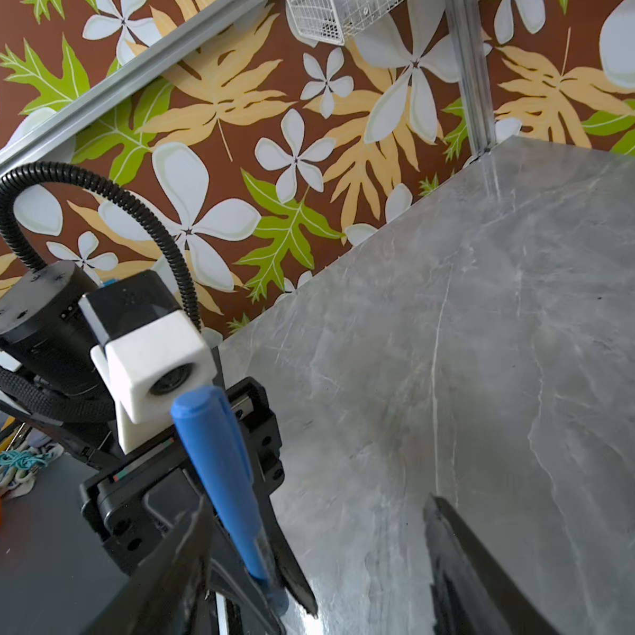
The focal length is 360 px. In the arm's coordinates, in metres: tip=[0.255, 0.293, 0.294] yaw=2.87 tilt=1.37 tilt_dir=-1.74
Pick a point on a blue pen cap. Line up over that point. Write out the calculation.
Blue pen cap: at (207, 424)
Spot straight below the gripper: below the picture
Offset right in the picture ≈ -0.018 m
Offset up in the picture ≈ 0.018 m
Picture right, in the arm's axes = (cos(yaw), sin(yaw)) = (cos(2.87), sin(2.87)) = (-0.963, 0.268)
Picture up, in the arm's axes = (-sin(yaw), cos(yaw)) = (-0.268, -0.963)
Move = offset right · picture right + offset up · picture up = -0.018 · (-0.963, 0.268) + 0.018 · (-0.268, -0.963) = (0.013, -0.022) m
Goal = tip + move = (0.255, 0.293) + (0.013, -0.022) = (0.268, 0.271) m
Length of the move = √(0.013² + (-0.022)²) = 0.026 m
Lined up before moving (within 0.02 m)? 0.026 ≥ 0.02, so no
